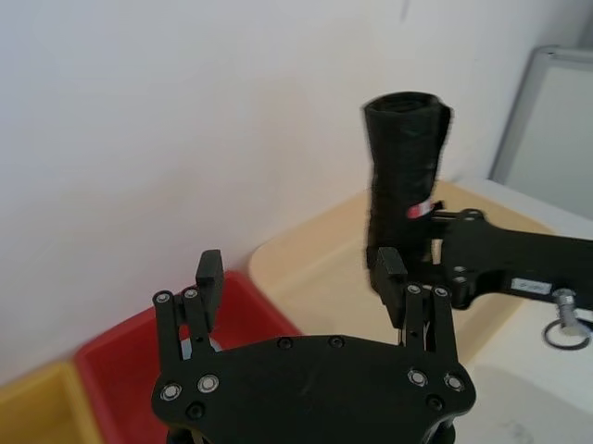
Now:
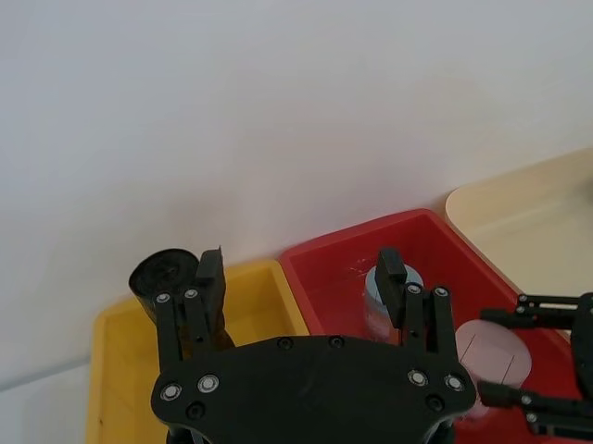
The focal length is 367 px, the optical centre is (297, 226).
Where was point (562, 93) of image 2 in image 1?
[329, 153]
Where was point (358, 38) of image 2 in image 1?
[104, 128]
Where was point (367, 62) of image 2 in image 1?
[122, 149]
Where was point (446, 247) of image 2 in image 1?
[251, 307]
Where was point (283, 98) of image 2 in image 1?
[27, 196]
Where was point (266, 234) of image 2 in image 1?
[50, 336]
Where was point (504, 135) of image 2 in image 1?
[289, 193]
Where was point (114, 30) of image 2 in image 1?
out of view
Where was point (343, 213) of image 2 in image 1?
[142, 293]
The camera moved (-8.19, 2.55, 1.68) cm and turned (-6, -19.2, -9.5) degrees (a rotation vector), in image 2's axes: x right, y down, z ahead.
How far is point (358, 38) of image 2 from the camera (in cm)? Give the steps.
Same point in image 1: (104, 128)
Lens distortion: small
With the camera's turn undone = (104, 128) rotated by (6, 19.2, 9.5) degrees = (257, 79)
Parallax in x = 257 - 358 = -101 px
Pixels from centre = 257 - 297 = -40 px
Depth = (focal length · move right - pixels from centre · move ahead) / parallax = (367 · (-8.19) - (-40) · 1.68) / (-101) = (-3005.73 - (-67.2)) / (-101) = -2938.53 / (-101) = 29.1 cm
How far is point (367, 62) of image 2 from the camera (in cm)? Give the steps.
Same point in image 1: (122, 149)
Lens distortion: small
With the camera's turn undone = (122, 149) rotated by (6, 19.2, 9.5) degrees = (270, 100)
Parallax in x = 270 - 367 = -97 px
Pixels from centre = 270 - 297 = -27 px
Depth = (focal length · move right - pixels from centre · move ahead) / parallax = (367 · (-8.19) - (-27) · 1.68) / (-97) = (-3005.73 - (-45.36)) / (-97) = -2960.37 / (-97) = 30.5 cm
